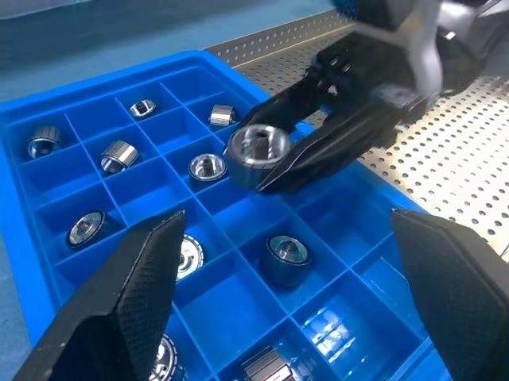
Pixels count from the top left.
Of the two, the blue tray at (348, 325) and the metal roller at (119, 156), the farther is the metal roller.
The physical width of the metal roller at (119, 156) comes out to 33 millimeters.
